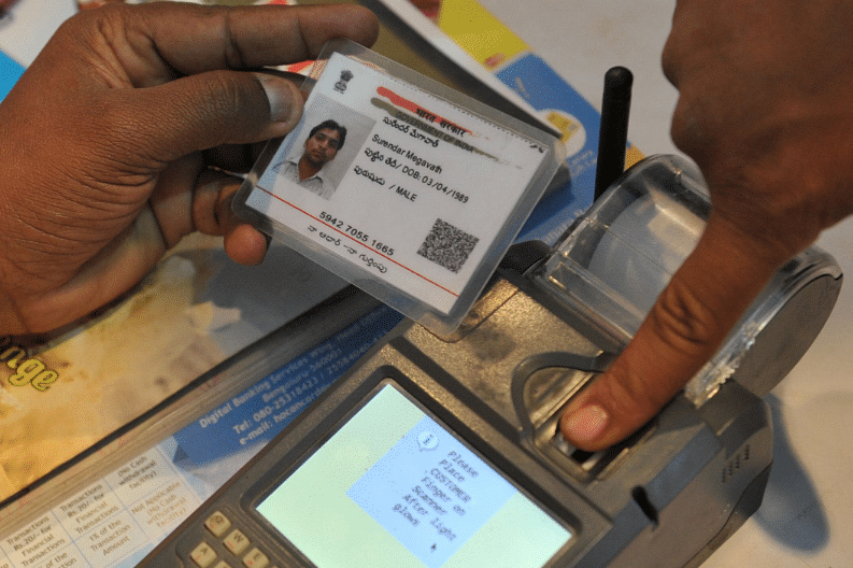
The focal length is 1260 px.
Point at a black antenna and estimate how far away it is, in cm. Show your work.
Pixel: (612, 127)
Opposite edges: (597, 199), (621, 67)
Apparent span = sqrt((621 - 597)**2 + (199 - 67)**2) = 134 px
Real span ~ 4.3 cm
Depth = focal length * real span / apparent span = 1260 * 4.3 / 134 = 40.4 cm
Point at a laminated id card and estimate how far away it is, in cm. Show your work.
Pixel: (400, 183)
Opposite edges: (271, 145), (522, 222)
Apparent span = sqrt((522 - 271)**2 + (222 - 145)**2) = 263 px
Real span ~ 8.9 cm
Depth = focal length * real span / apparent span = 1260 * 8.9 / 263 = 42.6 cm
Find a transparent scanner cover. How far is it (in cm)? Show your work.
Pixel: (655, 251)
Opposite edges: (578, 221), (812, 339)
Apparent span = sqrt((812 - 578)**2 + (339 - 221)**2) = 262 px
Real span ~ 8.1 cm
Depth = focal length * real span / apparent span = 1260 * 8.1 / 262 = 39.0 cm
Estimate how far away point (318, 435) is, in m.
0.378
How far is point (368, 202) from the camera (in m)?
0.427
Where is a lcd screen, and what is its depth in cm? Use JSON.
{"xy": [414, 526], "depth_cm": 36.5}
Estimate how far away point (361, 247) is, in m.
0.426
